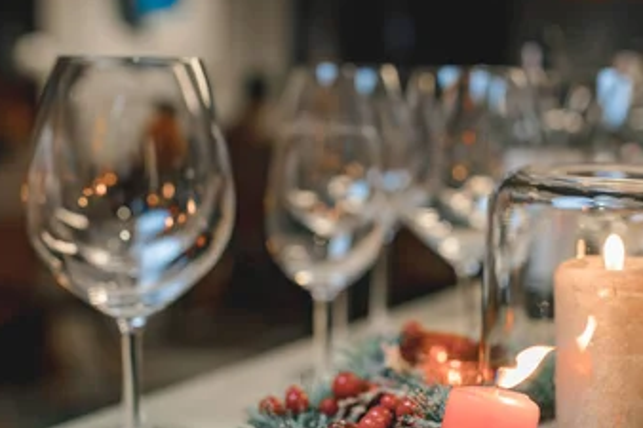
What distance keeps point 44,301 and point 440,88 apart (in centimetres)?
312

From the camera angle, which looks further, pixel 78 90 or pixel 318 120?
pixel 318 120

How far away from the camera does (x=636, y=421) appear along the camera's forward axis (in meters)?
0.58

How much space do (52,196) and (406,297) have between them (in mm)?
3675

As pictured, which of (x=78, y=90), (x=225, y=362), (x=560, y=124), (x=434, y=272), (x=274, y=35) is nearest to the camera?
(x=78, y=90)

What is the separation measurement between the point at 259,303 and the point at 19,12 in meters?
3.00

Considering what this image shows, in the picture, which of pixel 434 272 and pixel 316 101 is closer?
pixel 316 101

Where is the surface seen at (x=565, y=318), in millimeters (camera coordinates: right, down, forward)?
(120, 51, 597)

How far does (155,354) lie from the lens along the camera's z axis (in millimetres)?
3359

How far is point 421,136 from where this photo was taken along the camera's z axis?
998 millimetres

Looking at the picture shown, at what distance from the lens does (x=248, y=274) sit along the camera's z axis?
4077 mm

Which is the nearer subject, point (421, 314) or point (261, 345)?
point (421, 314)

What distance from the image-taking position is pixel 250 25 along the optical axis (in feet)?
20.1

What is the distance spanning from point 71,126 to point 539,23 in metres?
5.62

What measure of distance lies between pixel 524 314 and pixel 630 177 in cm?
10

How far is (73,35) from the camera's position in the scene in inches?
244

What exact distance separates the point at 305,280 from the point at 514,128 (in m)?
0.24

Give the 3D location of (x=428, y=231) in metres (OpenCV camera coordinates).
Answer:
(0.09, 0.01, 1.02)

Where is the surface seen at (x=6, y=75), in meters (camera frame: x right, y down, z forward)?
(-1.59, -0.70, 6.36)

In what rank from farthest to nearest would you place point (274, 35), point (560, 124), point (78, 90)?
point (274, 35) > point (560, 124) > point (78, 90)

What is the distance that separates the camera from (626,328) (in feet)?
1.91

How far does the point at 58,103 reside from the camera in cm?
68

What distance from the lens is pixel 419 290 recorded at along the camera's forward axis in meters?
4.34
